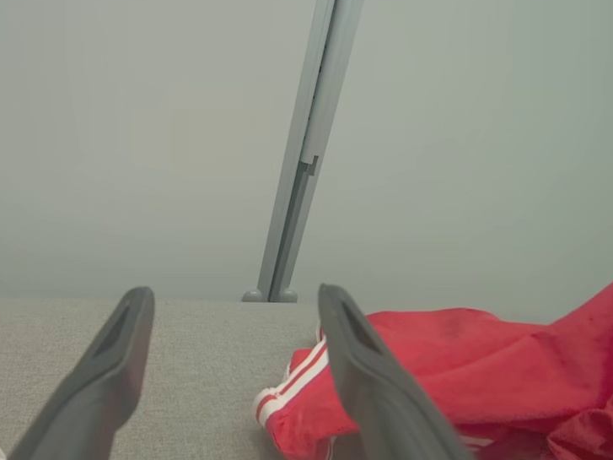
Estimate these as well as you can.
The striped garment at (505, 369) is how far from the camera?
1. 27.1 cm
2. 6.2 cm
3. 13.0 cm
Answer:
1.
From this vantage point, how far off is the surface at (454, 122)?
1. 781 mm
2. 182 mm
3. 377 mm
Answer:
1.
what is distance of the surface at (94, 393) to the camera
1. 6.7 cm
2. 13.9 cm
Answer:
1.
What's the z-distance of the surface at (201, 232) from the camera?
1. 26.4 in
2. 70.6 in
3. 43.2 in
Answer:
1.
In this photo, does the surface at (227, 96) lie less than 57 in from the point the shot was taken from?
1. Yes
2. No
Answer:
1.
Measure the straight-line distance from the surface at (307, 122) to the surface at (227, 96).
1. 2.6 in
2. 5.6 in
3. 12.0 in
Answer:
2.
